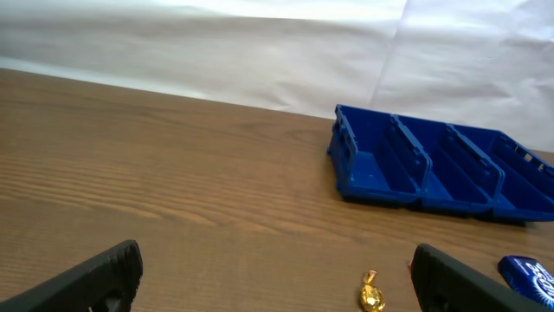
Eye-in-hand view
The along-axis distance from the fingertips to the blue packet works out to 15 centimeters.
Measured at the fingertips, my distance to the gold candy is 21 centimeters.
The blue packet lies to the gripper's right.
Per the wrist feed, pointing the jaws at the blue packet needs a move down.
